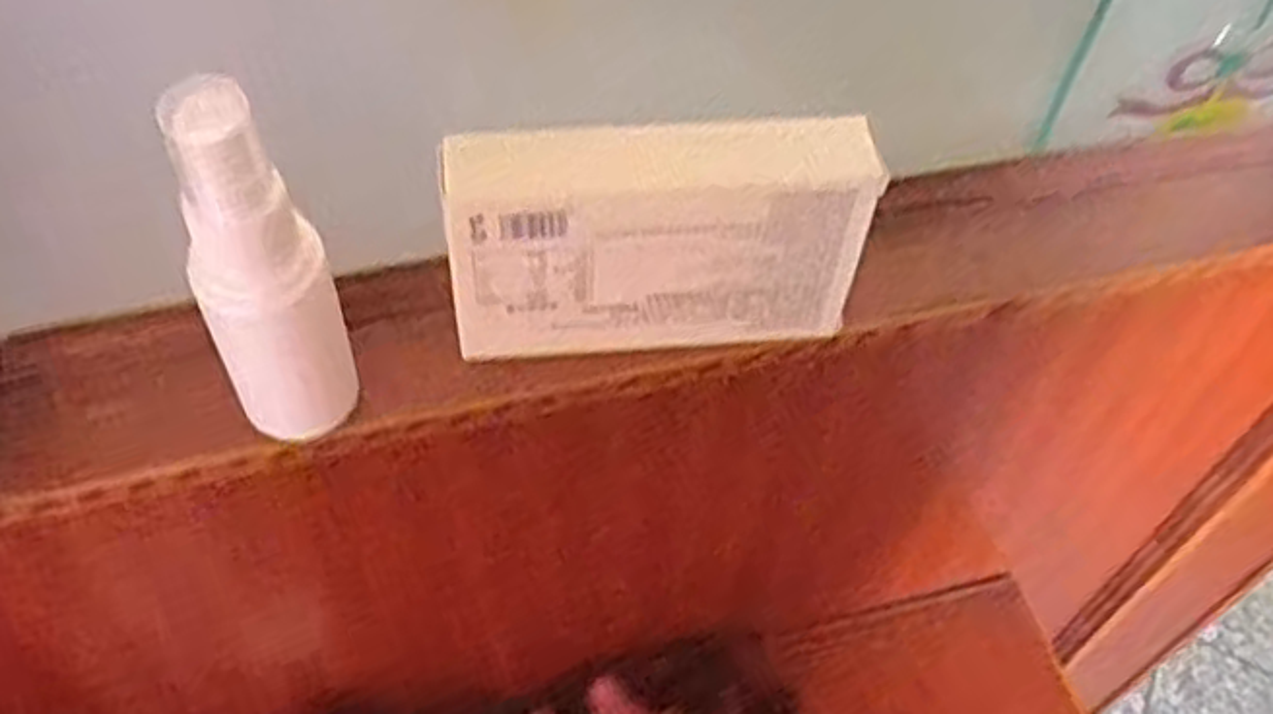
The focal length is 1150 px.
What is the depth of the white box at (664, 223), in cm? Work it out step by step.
Edge pixels: (442, 212), (889, 183)
True span ~ 11.6 cm
Span in pixels = sqrt((889 - 442)**2 + (212 - 183)**2) = 448 px
Distance from the camera = focal length * true span / span in pixels = 1150 * 11.6 / 448 = 29.8 cm
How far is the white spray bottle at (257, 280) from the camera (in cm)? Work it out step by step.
Edge pixels: (195, 73), (317, 438)
True span ~ 8.7 cm
Span in pixels = sqrt((317 - 195)**2 + (438 - 73)**2) = 385 px
Distance from the camera = focal length * true span / span in pixels = 1150 * 8.7 / 385 = 26.0 cm
